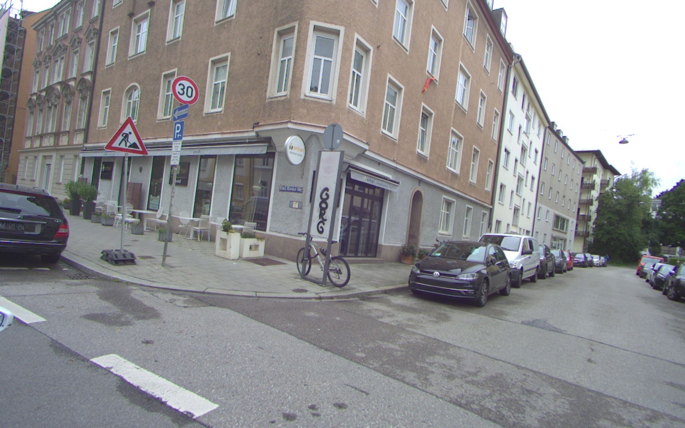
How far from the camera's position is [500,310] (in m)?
7.83

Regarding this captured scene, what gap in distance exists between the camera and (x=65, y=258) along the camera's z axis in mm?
7467

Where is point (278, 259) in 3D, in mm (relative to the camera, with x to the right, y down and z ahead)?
(-1901, 1018, 10259)

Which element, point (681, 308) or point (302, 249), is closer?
point (302, 249)

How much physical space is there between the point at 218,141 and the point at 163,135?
4.30 m

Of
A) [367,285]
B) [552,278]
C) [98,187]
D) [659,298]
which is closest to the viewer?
[367,285]

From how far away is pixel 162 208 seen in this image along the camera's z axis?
15146 mm

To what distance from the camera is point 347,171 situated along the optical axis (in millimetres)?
11487

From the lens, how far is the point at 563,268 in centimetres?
2267

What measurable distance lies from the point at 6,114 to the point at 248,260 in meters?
40.8

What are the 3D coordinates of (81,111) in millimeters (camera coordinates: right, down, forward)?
(-16559, -6827, 22226)

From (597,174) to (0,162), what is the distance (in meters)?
86.4

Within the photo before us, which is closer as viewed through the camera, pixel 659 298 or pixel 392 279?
pixel 392 279

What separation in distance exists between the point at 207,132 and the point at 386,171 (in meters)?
6.99

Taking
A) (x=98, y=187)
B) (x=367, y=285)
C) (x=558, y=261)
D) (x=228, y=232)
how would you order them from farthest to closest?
(x=558, y=261)
(x=98, y=187)
(x=228, y=232)
(x=367, y=285)

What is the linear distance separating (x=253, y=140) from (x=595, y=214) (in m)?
78.8

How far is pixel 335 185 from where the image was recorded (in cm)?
790

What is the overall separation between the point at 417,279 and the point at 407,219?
7294 millimetres

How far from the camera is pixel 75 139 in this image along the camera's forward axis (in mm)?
22224

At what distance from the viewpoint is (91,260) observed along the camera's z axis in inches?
293

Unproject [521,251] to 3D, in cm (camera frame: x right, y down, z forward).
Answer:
(631, 95, 1256)

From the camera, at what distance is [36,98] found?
92.8 feet

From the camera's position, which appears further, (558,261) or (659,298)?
(558,261)
